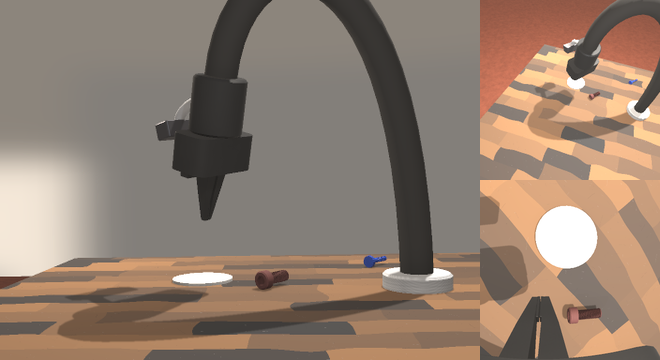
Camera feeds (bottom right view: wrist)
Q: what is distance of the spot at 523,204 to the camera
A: 18.5 cm
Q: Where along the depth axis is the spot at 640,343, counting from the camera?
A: 28.0 cm
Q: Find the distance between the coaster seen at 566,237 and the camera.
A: 20.2 cm
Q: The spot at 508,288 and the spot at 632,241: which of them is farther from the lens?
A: the spot at 632,241
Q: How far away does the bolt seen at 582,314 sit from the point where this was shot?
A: 21.1 cm
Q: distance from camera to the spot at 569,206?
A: 19.6 cm
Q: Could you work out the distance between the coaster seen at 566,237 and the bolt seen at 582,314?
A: 11.4 cm
